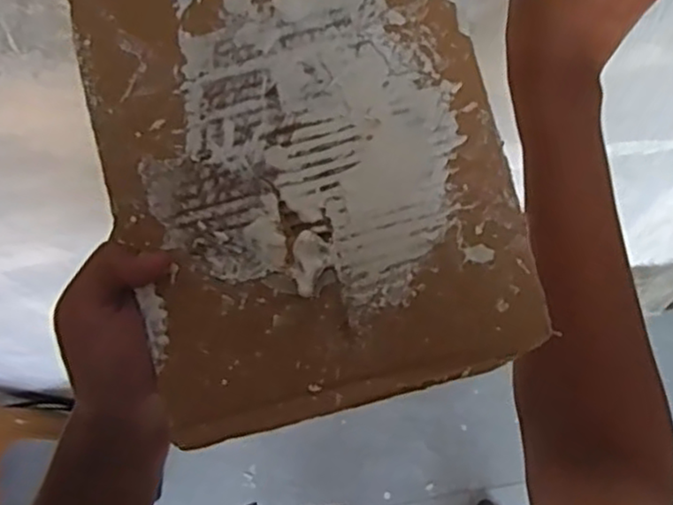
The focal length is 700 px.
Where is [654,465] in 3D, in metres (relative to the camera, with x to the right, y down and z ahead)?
(0.169, 0.113, 0.363)

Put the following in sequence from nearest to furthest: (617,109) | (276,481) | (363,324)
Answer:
1. (363,324)
2. (617,109)
3. (276,481)

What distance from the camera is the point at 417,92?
0.339 metres

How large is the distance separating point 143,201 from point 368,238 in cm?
11.3

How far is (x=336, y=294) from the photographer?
13.38 inches

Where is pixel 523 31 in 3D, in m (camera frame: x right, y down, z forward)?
(0.107, -0.126, 0.390)

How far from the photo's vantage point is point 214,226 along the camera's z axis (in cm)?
34.8

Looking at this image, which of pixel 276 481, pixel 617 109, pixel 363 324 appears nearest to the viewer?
pixel 363 324

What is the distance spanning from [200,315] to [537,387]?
19.5cm

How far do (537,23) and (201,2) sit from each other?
18.1 cm

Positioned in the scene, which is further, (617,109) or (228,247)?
(617,109)

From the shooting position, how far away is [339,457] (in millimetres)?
1481

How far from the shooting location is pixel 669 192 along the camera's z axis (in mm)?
838

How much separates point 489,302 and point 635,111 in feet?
1.320

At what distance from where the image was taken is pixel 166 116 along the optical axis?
0.355 meters

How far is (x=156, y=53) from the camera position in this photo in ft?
1.183

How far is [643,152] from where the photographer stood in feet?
2.372

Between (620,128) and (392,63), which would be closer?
(392,63)

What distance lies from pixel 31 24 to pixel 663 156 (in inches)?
24.30

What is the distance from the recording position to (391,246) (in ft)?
1.104

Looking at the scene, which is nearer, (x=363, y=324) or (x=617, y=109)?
(x=363, y=324)

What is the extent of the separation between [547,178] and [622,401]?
0.131m

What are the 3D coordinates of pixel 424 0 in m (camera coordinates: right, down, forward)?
(0.045, -0.126, 0.345)
